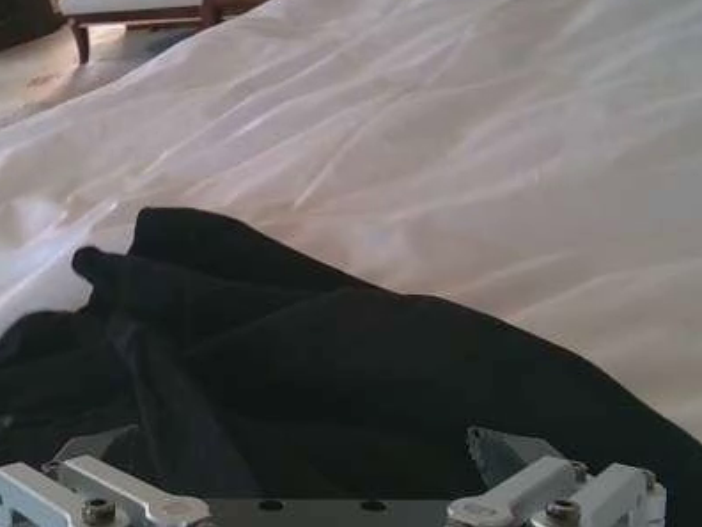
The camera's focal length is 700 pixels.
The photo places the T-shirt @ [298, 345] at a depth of 350 millimetres.
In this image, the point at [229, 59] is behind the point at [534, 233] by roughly 468 millimetres.
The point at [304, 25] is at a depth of 1094 millimetres.
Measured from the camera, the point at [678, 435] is 298 millimetres away.
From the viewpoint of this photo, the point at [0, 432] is 347 millimetres away.
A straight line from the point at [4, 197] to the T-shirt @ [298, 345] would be 436 millimetres long.
